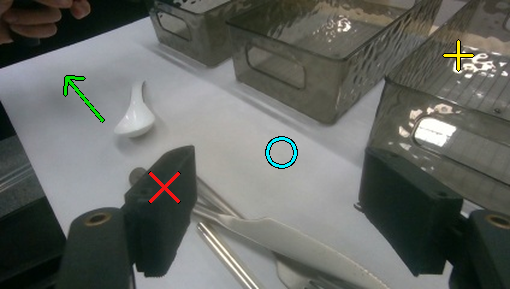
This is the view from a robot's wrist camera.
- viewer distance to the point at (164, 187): 7.1 cm
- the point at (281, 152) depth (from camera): 25.7 cm
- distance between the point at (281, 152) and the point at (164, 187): 19.3 cm
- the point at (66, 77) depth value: 38.9 cm
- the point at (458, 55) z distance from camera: 34.5 cm
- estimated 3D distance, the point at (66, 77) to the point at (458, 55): 55.5 cm
